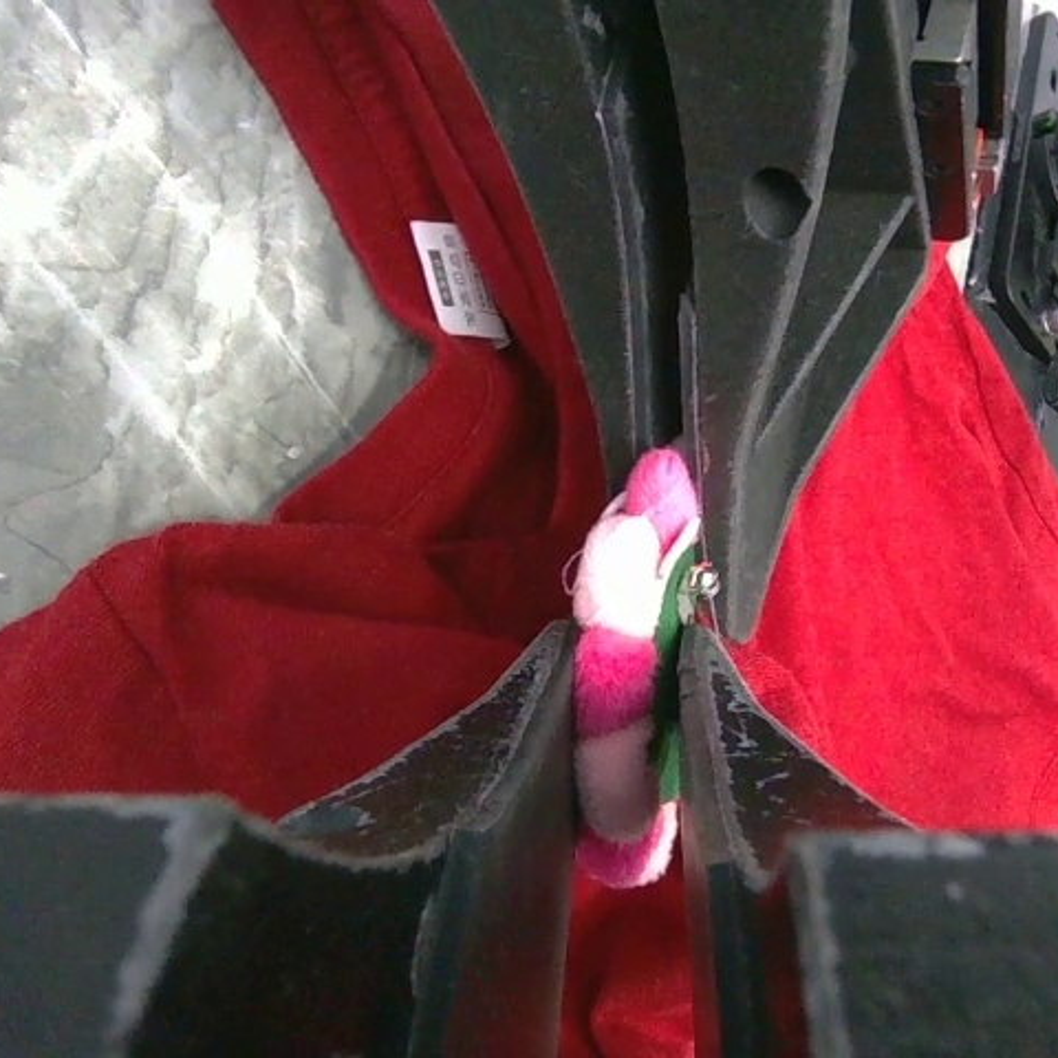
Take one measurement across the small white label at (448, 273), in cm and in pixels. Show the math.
Actual span: about 2.6 cm
Opposite edges: (425, 221), (477, 336)
Span in pixels = sqrt((477 - 425)^2 + (336 - 221)^2) = 126 px
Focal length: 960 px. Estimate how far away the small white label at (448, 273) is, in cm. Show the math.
Depth = focal length * actual span / span in pixels = 960 * 2.6 / 126 = 19.8 cm
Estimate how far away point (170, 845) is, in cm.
3.3
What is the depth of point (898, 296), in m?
0.168
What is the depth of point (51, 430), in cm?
15.1
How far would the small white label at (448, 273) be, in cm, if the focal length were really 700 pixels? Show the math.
Depth = focal length * actual span / span in pixels = 700 * 2.6 / 126 = 14.4 cm
